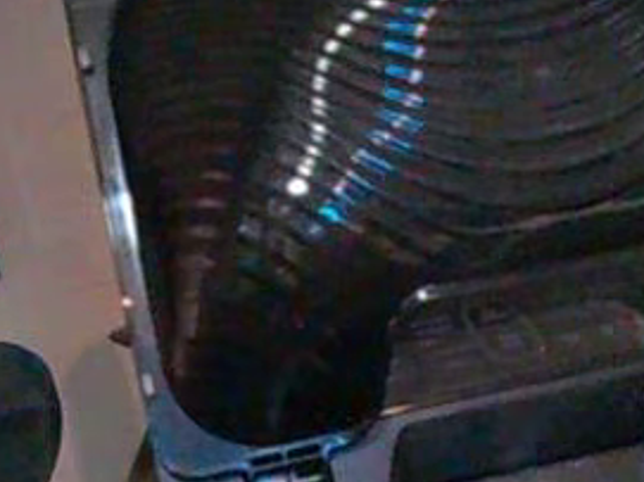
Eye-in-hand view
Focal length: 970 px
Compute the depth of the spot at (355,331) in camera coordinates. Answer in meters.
Roughly 0.518 m.
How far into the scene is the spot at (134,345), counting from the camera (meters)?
Roughly 0.522 m.
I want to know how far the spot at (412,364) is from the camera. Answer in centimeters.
53.4 cm or so.
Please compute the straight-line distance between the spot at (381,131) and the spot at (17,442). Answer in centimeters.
About 43.5 cm.
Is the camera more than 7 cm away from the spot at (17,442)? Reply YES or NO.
YES
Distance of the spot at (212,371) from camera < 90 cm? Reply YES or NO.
YES
